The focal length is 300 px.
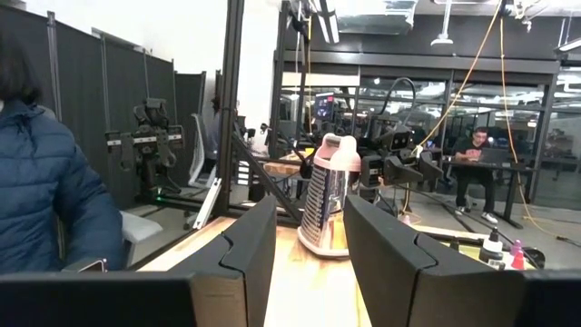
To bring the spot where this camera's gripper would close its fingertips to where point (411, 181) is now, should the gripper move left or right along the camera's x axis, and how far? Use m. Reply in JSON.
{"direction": "right", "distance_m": 0.218}

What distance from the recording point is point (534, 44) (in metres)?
3.885

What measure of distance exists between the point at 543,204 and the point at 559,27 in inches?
94.04

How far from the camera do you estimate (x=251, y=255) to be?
64mm

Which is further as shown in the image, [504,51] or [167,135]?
[504,51]

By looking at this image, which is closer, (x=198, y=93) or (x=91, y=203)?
(x=91, y=203)

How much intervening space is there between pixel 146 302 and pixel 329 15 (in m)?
3.794

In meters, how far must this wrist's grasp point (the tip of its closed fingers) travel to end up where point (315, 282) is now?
0.459

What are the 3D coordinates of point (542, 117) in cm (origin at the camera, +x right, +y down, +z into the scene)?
(350.3, -59.7, 404.0)

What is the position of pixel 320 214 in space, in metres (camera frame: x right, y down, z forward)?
(0.066, 0.115, 0.631)

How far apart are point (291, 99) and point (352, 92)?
4.700 feet

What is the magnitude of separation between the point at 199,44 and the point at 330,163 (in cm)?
393.9

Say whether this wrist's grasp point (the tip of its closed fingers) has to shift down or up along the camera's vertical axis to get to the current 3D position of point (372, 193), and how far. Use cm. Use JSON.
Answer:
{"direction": "down", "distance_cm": 6.1}

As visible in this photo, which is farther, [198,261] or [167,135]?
[167,135]

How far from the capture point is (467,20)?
4.113 m

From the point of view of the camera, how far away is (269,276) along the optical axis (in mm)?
90

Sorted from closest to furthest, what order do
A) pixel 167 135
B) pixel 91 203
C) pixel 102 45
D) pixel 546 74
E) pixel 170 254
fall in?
pixel 170 254
pixel 91 203
pixel 167 135
pixel 102 45
pixel 546 74

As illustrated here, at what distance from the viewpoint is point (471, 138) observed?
4.290 metres

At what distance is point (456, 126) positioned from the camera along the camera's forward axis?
4333mm

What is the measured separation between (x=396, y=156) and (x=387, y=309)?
0.566m

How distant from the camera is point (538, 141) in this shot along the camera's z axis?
4.065 m

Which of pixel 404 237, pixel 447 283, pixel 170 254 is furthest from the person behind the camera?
pixel 170 254

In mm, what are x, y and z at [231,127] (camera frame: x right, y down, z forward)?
(-158, -88, 788)

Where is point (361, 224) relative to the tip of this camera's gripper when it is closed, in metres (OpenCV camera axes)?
(0.010, 0.000, -0.023)

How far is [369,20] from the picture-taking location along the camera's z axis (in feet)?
13.327

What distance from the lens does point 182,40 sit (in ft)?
12.847

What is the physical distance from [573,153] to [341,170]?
5055 mm
